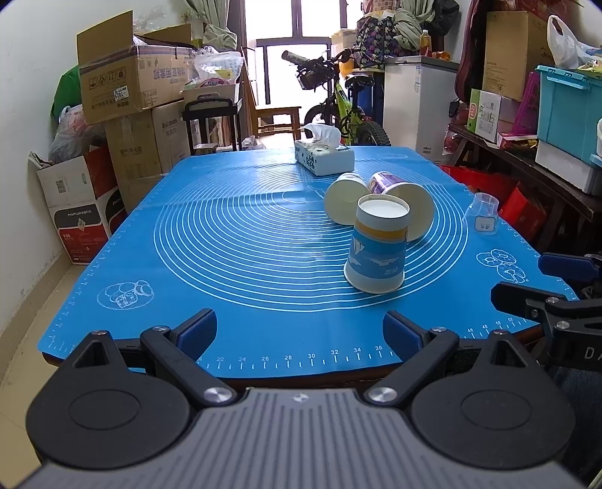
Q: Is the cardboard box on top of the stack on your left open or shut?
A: It is open, with a flap sticking up.
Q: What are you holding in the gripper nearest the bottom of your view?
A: I'm not holding anything; the gripper's jaws are open and empty.
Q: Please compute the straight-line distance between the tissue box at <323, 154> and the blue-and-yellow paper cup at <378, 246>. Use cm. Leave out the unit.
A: 34.0
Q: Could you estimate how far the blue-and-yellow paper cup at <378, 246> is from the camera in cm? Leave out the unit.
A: 25.8
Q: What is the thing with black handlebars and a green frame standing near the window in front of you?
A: It is a bicycle.
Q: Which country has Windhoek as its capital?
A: Namibia
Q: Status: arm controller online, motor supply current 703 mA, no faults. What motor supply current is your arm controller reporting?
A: 703 mA
